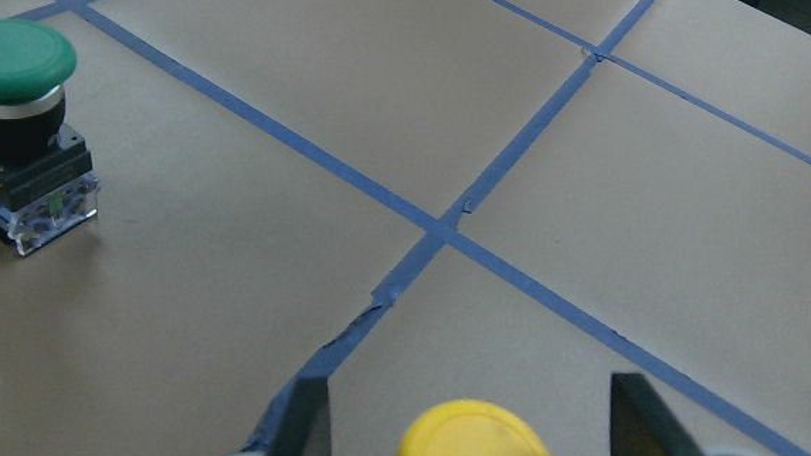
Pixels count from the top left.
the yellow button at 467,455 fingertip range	0.8 in
